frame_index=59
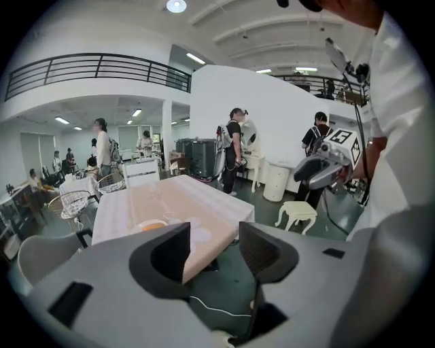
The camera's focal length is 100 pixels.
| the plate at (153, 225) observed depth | 0.28 metres |
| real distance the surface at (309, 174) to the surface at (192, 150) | 2.59 metres |
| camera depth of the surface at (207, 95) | 2.76 metres |
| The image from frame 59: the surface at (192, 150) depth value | 2.58 metres |
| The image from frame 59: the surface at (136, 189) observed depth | 0.61 metres |
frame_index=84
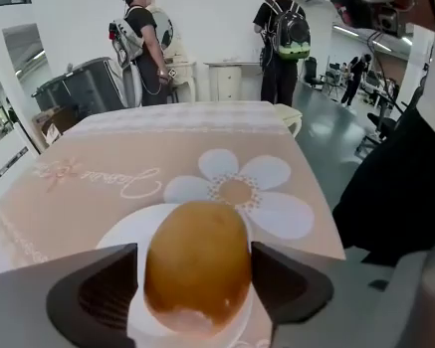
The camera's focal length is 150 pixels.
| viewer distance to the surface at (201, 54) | 1.78 metres |
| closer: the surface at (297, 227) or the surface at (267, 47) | the surface at (297, 227) |
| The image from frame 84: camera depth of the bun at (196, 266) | 0.07 metres |
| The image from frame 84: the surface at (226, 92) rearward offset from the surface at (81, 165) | 1.44 metres |
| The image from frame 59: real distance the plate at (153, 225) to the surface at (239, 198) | 1.81 metres |
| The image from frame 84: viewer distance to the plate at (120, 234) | 0.14 metres |
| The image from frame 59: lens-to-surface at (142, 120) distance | 4.48 metres |
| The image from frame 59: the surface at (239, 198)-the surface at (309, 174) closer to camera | the surface at (309, 174) |
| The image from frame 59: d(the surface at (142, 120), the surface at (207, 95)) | 4.17 metres |
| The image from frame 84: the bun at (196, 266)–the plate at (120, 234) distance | 0.12 metres |
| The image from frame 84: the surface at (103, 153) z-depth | 0.26 metres |
